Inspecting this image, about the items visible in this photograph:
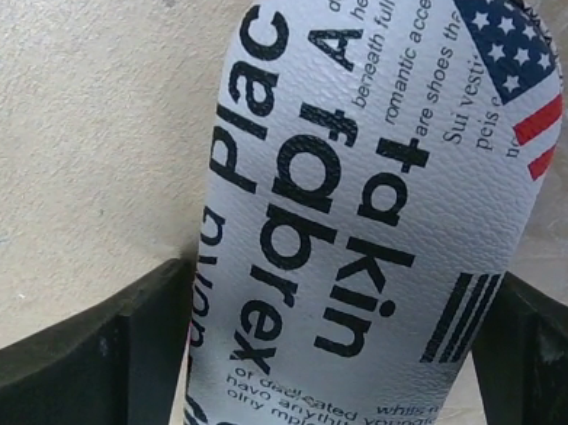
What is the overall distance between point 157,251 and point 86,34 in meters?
0.057

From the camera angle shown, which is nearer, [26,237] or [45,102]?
[45,102]

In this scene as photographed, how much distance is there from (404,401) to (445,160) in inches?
2.21

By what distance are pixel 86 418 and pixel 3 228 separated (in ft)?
0.268

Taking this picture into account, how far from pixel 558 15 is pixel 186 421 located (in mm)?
126

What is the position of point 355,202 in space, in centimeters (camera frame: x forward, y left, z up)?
(9.6, -1.2, 0.2)

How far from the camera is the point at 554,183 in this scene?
132mm

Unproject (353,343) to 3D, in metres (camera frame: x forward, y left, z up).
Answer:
(0.110, -0.014, -0.025)

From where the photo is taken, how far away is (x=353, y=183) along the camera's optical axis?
9.5 centimetres

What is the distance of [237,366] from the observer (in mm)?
122

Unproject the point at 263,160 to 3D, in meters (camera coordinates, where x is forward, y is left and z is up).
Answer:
(0.099, 0.003, 0.009)

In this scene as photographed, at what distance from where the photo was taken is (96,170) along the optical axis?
0.140 metres

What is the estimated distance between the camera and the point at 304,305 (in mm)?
109

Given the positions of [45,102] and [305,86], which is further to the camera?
[45,102]

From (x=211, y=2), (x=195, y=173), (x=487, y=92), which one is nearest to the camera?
(x=487, y=92)

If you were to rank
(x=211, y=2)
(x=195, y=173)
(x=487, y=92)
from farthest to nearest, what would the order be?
1. (x=195, y=173)
2. (x=211, y=2)
3. (x=487, y=92)

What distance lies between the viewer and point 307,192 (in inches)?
3.86

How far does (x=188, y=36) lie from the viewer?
120 millimetres

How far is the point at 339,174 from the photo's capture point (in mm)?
95

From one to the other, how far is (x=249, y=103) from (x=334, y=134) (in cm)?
1.6

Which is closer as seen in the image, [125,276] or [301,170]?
[301,170]

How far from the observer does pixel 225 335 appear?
120 millimetres

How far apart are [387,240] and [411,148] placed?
0.017 meters
